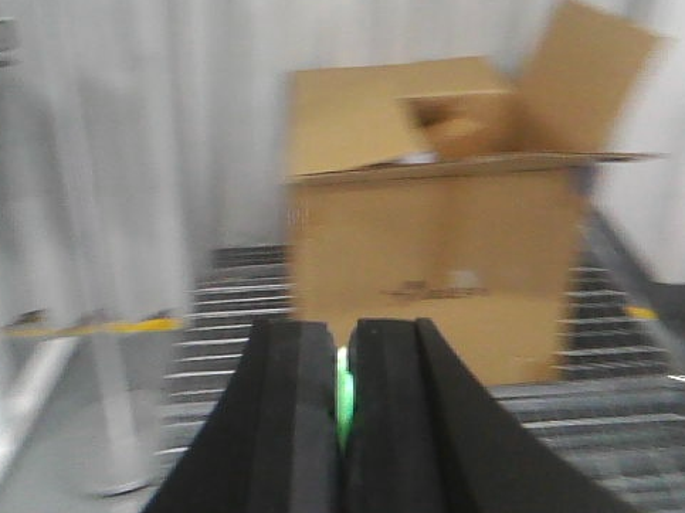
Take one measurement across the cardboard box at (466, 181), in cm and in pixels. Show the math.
Actual size ≈ 47.7 cm
Endpoints: (289, 155), (585, 200)
Size in pixels = √((585 - 289)² + (200 - 155)²) = 299 px
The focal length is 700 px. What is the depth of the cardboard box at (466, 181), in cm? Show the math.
Distance from the camera = focal length · actual size / size in pixels = 700 · 47.7 / 299 = 111.7 cm
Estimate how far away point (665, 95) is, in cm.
161.7
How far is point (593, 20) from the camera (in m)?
1.249
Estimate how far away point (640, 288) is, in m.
1.830
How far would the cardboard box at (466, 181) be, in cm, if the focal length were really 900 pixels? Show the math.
Distance from the camera = focal length · actual size / size in pixels = 900 · 47.7 / 299 = 143.6 cm
